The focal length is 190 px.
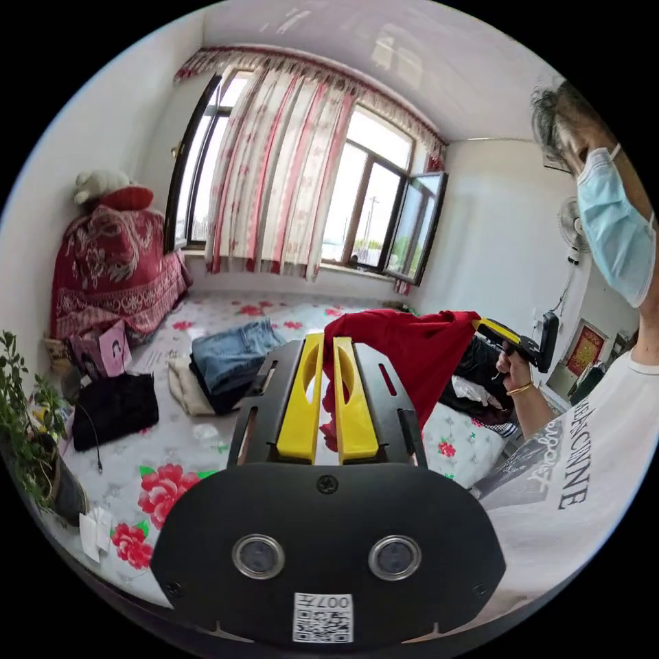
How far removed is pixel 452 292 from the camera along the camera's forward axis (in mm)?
2054

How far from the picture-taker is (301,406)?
3.00 inches

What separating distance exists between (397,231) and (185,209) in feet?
9.318

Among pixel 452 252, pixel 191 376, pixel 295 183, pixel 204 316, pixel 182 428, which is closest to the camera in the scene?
pixel 182 428

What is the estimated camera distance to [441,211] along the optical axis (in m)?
1.967

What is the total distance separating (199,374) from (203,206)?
76.58 inches

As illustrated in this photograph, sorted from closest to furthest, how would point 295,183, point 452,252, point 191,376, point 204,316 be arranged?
1. point 191,376
2. point 204,316
3. point 295,183
4. point 452,252

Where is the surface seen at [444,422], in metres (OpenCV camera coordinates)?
(0.628, 0.488, 0.900)

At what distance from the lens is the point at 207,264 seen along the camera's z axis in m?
1.535

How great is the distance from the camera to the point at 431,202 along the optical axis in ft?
6.759

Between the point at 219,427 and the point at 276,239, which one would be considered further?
the point at 276,239

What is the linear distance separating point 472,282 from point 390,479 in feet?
8.100

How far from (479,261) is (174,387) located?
278.8 centimetres

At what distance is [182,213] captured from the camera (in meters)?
1.427

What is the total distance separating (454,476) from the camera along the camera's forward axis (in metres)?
0.607

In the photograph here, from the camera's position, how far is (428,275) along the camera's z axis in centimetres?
233.1

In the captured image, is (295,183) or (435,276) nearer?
(295,183)

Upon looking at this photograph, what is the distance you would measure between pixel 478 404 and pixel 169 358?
1919 millimetres

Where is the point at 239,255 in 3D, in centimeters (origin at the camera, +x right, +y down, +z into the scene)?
(-89.8, -76.8, 167.0)

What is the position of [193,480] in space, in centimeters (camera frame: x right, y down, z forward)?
(-42.5, 45.1, 39.7)

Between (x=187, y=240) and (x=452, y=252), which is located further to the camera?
(x=452, y=252)

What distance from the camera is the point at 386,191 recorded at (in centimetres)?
225.1

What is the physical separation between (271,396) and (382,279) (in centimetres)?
273.4
